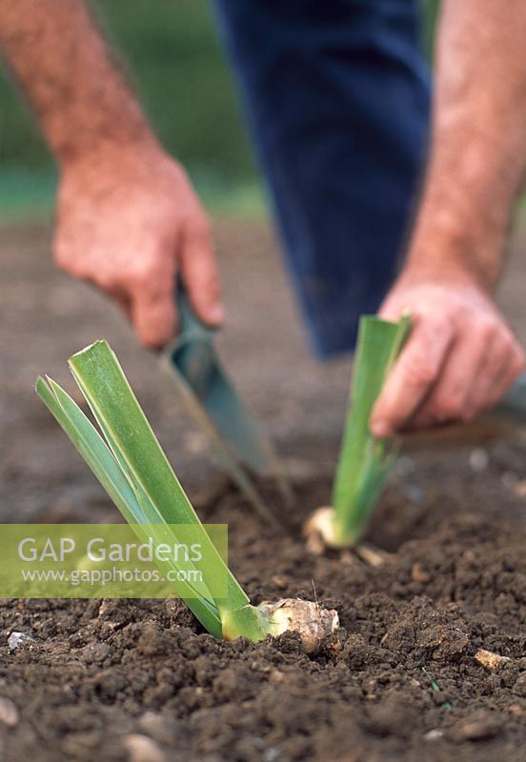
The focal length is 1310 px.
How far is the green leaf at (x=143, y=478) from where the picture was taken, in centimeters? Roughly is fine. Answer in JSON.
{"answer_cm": 65}
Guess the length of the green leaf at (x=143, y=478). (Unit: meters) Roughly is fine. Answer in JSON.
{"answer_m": 0.16}
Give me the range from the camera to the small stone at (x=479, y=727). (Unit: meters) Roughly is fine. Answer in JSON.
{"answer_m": 0.59}
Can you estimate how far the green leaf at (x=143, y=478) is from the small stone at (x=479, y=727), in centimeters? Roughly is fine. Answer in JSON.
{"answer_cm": 20}
